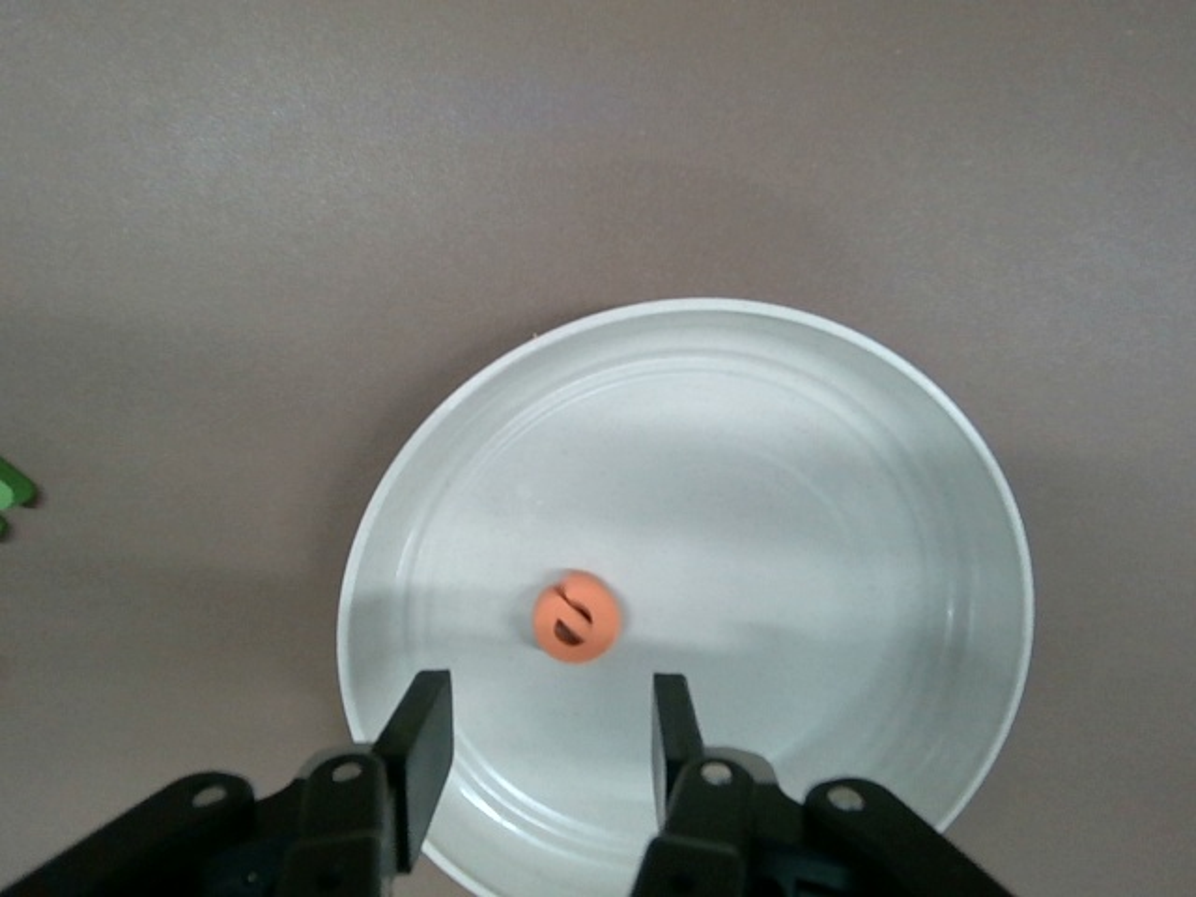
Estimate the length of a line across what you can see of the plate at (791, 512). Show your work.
Actual size ≈ 19.2 cm
Opposite edges: (339, 661), (1017, 517)
Size in pixels = √((1017 − 339)² + (661 − 517)²) = 693 px
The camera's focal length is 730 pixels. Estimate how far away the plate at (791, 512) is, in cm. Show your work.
Distance from the camera = focal length × actual size / size in pixels = 730 × 19.2 / 693 = 20.2 cm
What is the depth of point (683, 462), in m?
0.21
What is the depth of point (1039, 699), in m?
0.24
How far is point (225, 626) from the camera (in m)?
0.22
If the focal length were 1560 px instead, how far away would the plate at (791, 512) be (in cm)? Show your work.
Distance from the camera = focal length × actual size / size in pixels = 1560 × 19.2 / 693 = 43.2 cm
